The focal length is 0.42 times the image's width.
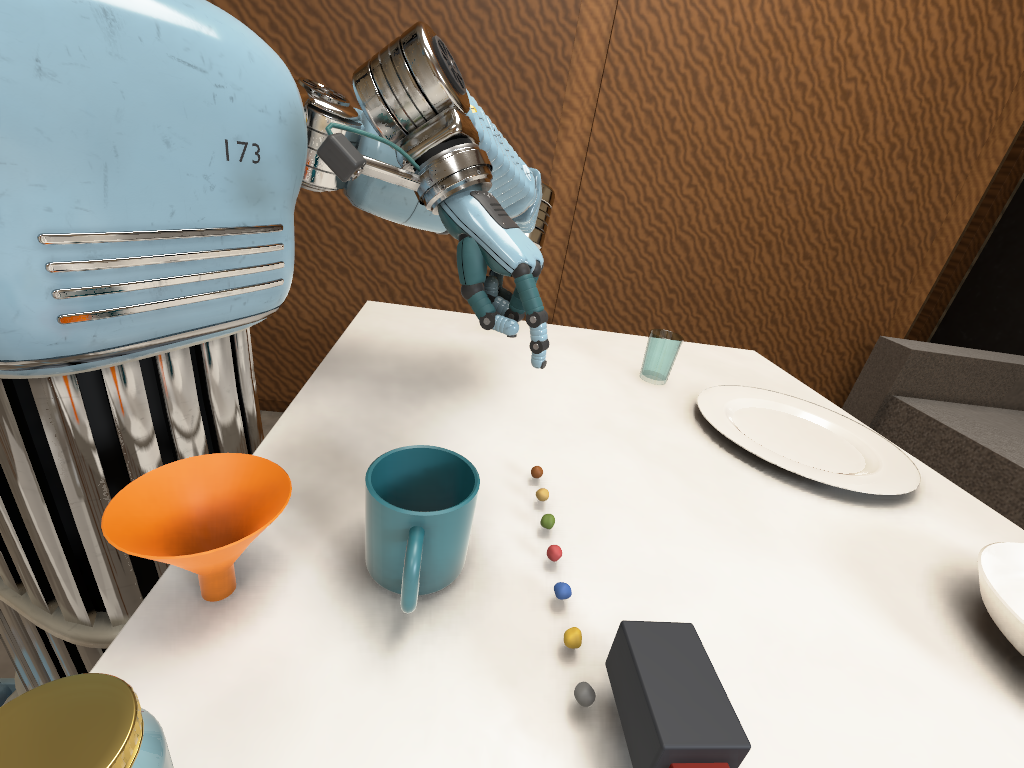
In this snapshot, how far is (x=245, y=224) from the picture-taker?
1.340 feet

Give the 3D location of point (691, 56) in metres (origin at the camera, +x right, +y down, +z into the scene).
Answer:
(0.572, -1.045, 1.462)

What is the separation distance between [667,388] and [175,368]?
0.724 meters

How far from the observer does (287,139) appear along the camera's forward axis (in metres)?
0.423

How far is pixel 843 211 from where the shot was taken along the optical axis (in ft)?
5.625

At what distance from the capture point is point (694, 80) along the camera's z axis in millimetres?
1491

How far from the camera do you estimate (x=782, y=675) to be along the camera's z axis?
1.144 feet

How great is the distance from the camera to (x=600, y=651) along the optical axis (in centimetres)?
34.3

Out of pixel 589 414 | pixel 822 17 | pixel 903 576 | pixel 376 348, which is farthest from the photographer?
pixel 822 17

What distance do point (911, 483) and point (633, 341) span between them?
22.17 inches

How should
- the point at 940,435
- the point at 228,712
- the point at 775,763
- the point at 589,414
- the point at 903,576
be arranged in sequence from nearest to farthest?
the point at 228,712
the point at 775,763
the point at 903,576
the point at 589,414
the point at 940,435

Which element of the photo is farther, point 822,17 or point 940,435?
point 940,435

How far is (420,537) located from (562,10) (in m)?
1.646

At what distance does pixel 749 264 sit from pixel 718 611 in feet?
5.576

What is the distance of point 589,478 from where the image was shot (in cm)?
54.1

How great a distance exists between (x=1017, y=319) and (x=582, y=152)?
254.8 centimetres

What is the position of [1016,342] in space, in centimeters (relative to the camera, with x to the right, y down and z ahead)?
(260.4, -21.4, 236.5)

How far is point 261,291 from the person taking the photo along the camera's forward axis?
0.449 m

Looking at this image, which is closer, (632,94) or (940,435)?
(632,94)

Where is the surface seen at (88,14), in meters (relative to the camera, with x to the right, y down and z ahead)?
(-0.259, -0.226, 0.280)

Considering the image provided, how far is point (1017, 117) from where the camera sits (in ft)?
5.354

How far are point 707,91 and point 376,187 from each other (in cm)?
144.9

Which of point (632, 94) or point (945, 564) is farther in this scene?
point (632, 94)
